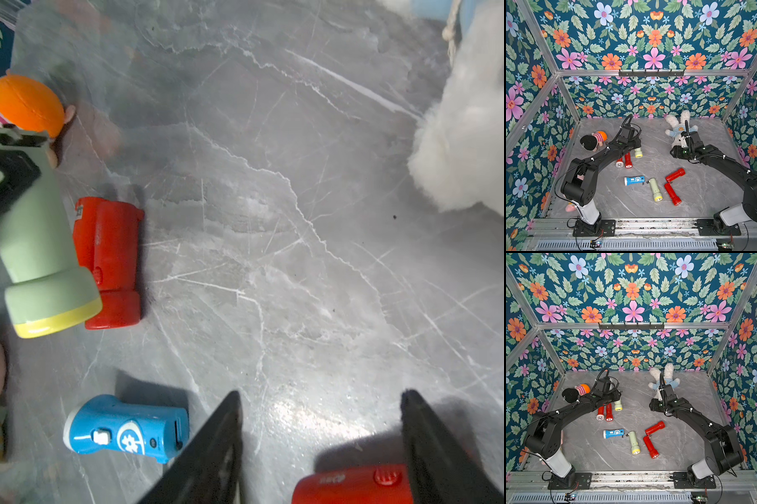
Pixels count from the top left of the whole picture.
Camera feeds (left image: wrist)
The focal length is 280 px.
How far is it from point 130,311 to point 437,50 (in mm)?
348

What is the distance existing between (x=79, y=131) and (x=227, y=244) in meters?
0.308

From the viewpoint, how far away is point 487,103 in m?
0.099

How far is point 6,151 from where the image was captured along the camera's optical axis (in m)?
0.199

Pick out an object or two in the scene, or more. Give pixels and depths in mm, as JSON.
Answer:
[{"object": "green flashlight", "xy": [34, 244], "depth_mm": 211}]

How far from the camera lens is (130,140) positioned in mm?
380

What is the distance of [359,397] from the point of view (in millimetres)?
196

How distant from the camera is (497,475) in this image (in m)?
0.143

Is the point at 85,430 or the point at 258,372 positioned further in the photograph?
the point at 85,430

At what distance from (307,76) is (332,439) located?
0.907 ft

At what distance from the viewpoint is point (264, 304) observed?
9.85 inches

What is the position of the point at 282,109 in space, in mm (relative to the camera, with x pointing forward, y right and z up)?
(251, 29, 120)

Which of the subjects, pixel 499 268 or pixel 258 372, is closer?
pixel 499 268

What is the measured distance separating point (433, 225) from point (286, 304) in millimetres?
128

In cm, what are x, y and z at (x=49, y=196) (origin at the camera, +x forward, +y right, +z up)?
(21.3, -12.5, 3.4)

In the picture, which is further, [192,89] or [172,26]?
[172,26]

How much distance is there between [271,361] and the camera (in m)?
0.242

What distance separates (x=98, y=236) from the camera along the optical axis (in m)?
0.331
